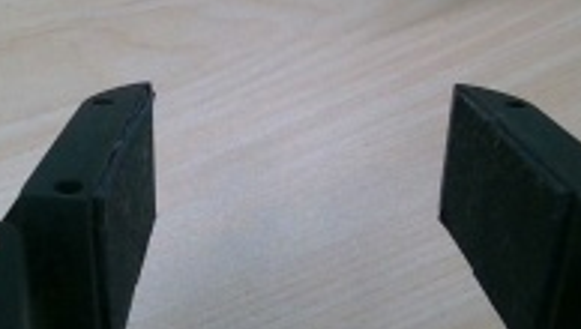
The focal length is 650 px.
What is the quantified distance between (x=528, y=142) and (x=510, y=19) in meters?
0.128

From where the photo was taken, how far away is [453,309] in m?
0.158

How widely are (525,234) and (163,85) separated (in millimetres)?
123

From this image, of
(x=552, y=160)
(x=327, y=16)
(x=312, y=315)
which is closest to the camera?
(x=552, y=160)

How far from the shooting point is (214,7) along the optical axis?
0.202 m

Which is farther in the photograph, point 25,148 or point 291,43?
point 291,43

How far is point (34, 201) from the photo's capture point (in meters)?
0.075

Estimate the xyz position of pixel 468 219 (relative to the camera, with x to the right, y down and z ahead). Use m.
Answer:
(0.029, 0.009, 0.107)

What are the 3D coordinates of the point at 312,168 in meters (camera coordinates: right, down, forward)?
(0.006, 0.001, 0.175)

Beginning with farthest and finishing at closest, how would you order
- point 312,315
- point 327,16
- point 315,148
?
point 327,16 → point 315,148 → point 312,315

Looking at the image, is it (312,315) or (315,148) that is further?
(315,148)

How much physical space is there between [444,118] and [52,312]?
133 mm

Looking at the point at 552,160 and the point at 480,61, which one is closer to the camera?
the point at 552,160

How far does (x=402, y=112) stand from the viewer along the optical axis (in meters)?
0.186

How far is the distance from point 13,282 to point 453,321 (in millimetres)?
115

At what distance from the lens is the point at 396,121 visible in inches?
7.26

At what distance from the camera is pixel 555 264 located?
8.2 cm

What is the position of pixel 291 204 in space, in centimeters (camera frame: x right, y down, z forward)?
(0.0, 1.0, 16.9)

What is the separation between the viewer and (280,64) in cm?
19.2

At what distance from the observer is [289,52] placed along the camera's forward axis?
0.194m

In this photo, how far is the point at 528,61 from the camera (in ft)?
0.649

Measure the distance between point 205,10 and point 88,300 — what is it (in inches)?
5.44

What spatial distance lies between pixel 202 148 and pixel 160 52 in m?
0.036
